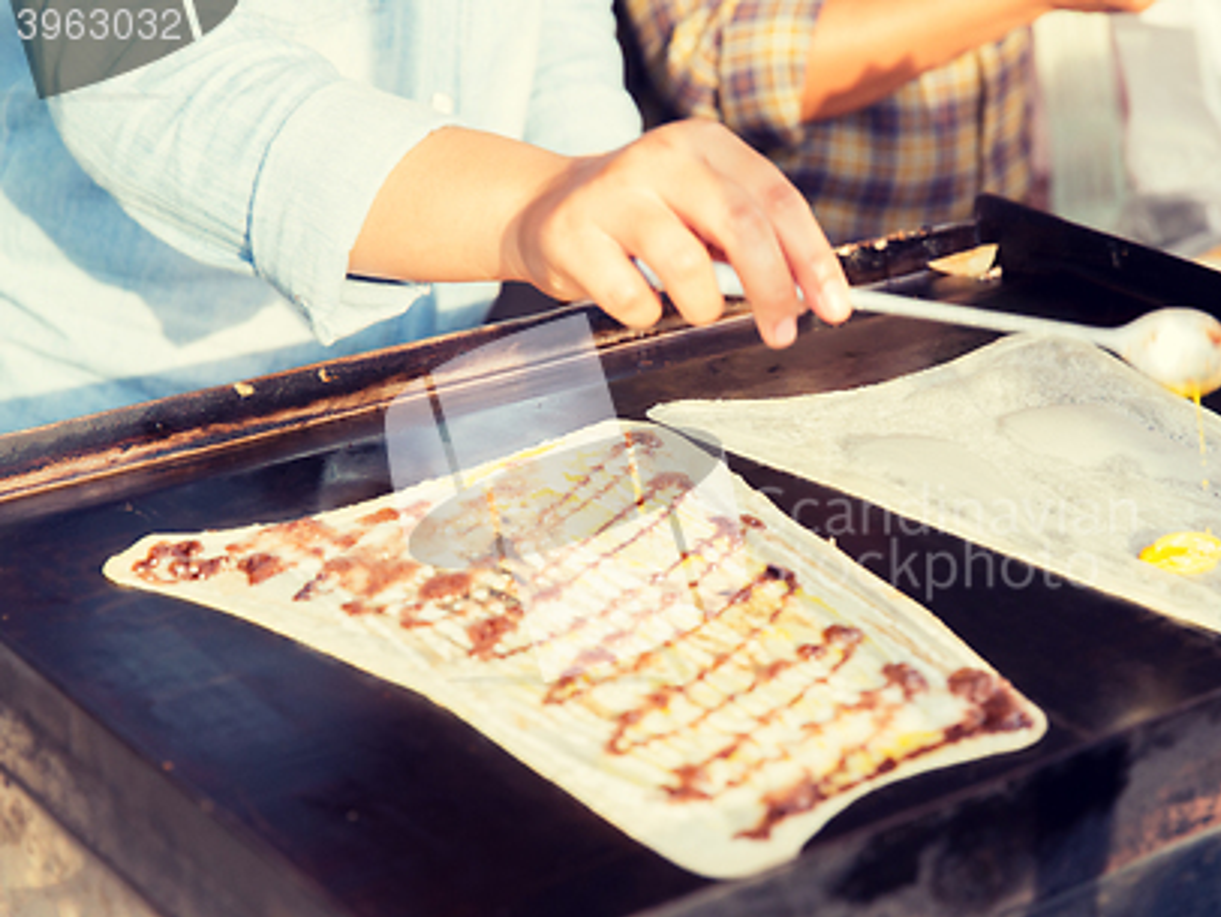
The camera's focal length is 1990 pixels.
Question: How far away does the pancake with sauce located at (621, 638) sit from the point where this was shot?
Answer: It's about 0.67 m away.

